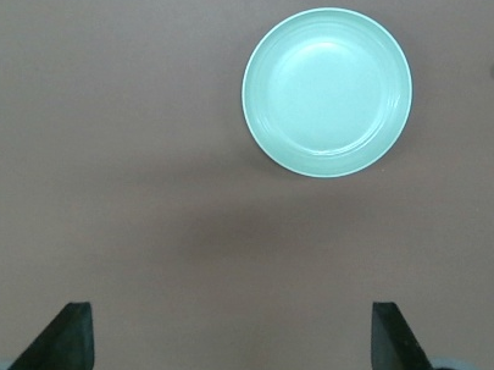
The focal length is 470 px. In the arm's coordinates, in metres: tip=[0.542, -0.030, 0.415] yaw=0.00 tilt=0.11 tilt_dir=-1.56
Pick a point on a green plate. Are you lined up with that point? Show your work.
Green plate: at (326, 94)
Where the gripper would land: (254, 118)
Error right in the image ≈ 0.087 m
Error up in the image ≈ 0.025 m
Image right, in the arm's axes = (cos(yaw), sin(yaw)) = (cos(0.00), sin(0.00)) = (1.000, 0.000)
Image up, in the arm's axes = (-sin(yaw), cos(yaw)) = (0.000, 1.000)
Move = error right * image right + error up * image up = 0.087 * (1.000, 0.000) + 0.025 * (0.000, 1.000) = (0.087, 0.025) m
Target = tip + move = (0.542, -0.030) + (0.087, 0.025) = (0.629, -0.005) m
Distance to move = sqrt(0.087^2 + 0.025^2) = 0.091 m
Lined up (within 0.02 m)? 0.091 >= 0.02, so no
